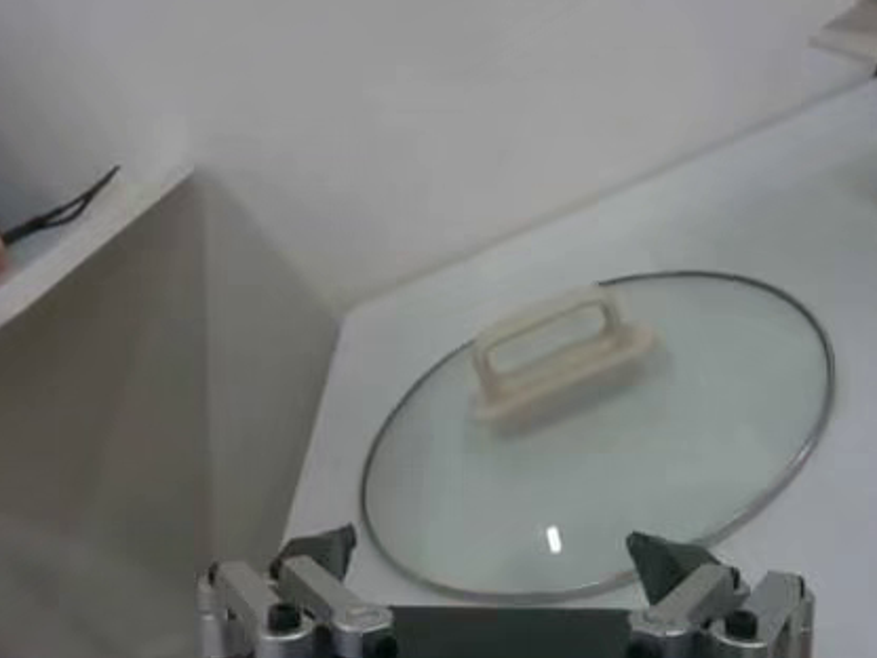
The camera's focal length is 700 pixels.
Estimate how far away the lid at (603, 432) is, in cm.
38.4
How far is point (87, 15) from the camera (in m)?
0.58
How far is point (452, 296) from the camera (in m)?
0.63
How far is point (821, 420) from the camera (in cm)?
32.2
